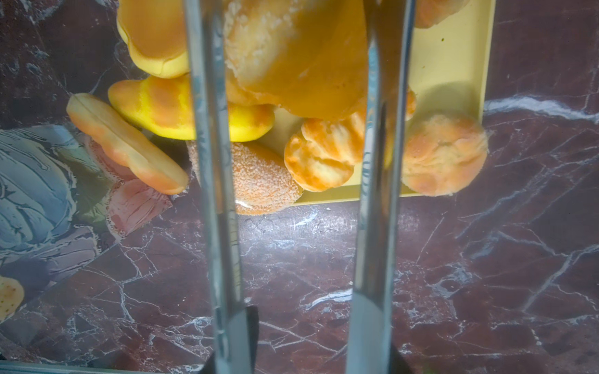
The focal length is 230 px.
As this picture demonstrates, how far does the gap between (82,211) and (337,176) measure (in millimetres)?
215

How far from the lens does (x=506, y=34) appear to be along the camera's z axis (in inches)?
6.92

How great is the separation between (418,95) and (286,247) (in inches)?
8.09

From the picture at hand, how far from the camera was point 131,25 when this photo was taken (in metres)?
0.158

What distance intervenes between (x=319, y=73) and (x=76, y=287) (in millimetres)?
501

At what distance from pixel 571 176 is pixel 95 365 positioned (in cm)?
77.9

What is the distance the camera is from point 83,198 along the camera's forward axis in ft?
0.652

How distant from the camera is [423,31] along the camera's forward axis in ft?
0.591

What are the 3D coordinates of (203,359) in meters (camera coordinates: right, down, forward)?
(-0.163, 0.277, 0.398)

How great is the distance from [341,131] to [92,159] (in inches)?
8.96

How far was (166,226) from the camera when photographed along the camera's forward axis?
0.304 meters

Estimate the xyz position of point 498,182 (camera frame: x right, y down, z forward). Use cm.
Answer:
(19.1, -0.4, 21.6)

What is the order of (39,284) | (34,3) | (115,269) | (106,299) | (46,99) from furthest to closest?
(106,299), (115,269), (46,99), (34,3), (39,284)

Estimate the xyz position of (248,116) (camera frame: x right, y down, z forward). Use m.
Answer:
(-0.042, -0.054, 0.190)

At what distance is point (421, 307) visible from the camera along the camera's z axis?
11.18 inches

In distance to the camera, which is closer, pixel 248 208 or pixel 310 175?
pixel 310 175

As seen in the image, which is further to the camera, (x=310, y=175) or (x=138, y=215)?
(x=138, y=215)

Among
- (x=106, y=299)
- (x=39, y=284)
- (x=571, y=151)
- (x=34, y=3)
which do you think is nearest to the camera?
(x=39, y=284)

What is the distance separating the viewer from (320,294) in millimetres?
303

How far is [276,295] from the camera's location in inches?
12.46

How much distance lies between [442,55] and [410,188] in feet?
0.342

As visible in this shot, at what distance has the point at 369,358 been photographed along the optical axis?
0.068 metres
